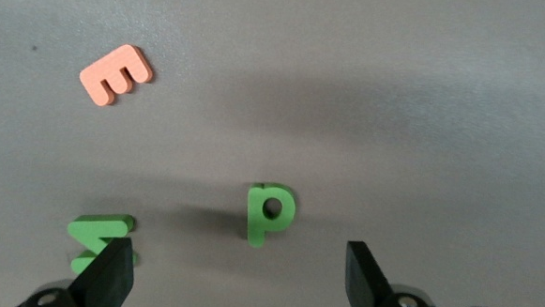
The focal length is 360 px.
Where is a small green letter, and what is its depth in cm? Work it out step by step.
Location: (261, 222)
Endpoints: (248, 215), (294, 215)
Size in pixels = 294 - 248 = 46 px
Real size ≈ 2.4 cm
Depth = focal length × real size / size in pixels = 360 × 2.4 / 46 = 18.8 cm
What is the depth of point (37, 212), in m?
0.197
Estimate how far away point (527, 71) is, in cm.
18.9
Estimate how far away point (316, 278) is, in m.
0.203
